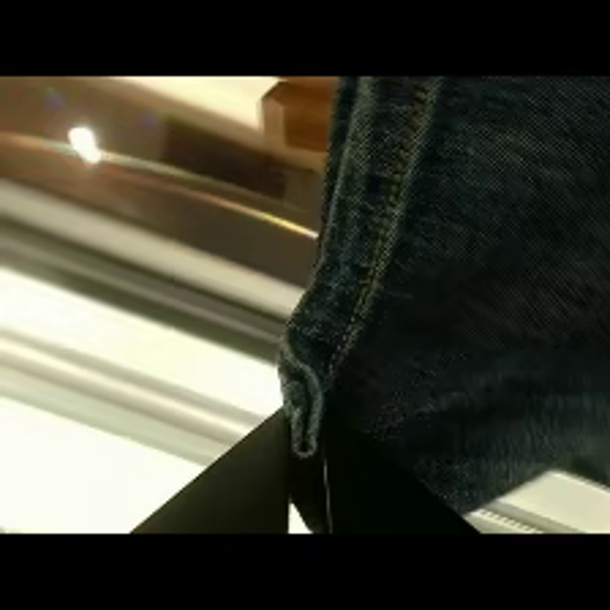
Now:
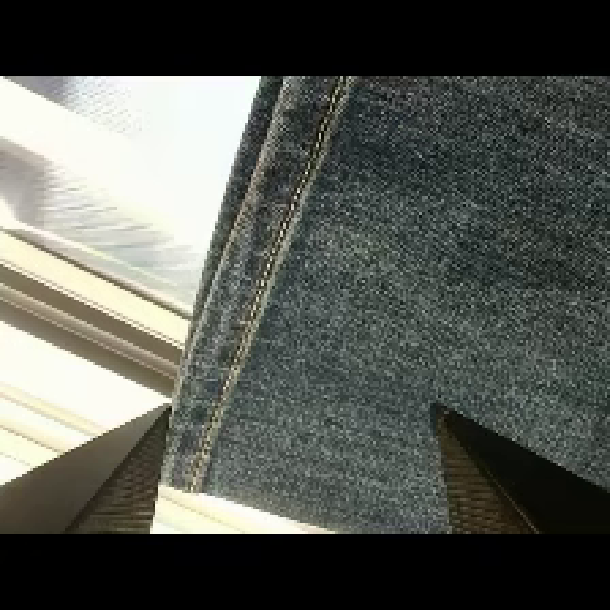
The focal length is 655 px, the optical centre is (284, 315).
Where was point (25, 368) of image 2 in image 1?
[40, 315]
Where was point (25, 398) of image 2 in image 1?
[47, 345]
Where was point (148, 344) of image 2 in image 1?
[157, 280]
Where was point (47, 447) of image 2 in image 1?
[79, 392]
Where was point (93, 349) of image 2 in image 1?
[103, 290]
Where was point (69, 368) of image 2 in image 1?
[82, 312]
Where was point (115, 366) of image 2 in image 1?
[128, 306]
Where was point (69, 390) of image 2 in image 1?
[87, 334]
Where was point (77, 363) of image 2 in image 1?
[89, 305]
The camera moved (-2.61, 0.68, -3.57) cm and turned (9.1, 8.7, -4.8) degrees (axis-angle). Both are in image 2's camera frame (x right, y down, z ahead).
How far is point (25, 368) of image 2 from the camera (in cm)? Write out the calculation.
Same point in image 1: (40, 315)
Lens distortion: small
With the camera's turn undone = (40, 315) rotated by (-9.1, -8.7, 4.8) degrees = (-88, 397)
Parallax in x = -88 - 25 = -113 px
Pixels from centre = -88 - 284 = -372 px
Depth = (focal length × move right - pixels from centre × move ahead) / parallax = (655 × (-2.61) - (-372) × (-3.57)) / (-113) = (-1709.55 - 1328.04) / (-113) = -3037.59 / (-113) = 26.9 cm
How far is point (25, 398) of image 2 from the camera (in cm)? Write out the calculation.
Same point in image 1: (47, 345)
Lens distortion: small
With the camera's turn undone = (47, 345) rotated by (-9.1, -8.7, 4.8) degrees = (-85, 431)
Parallax in x = -85 - 25 = -110 px
Pixels from centre = -85 - 284 = -369 px
Depth = (focal length × move right - pixels from centre × move ahead) / parallax = (655 × (-2.61) - (-369) × (-3.57)) / (-110) = (-1709.55 - 1317.33) / (-110) = -3026.88 / (-110) = 27.5 cm
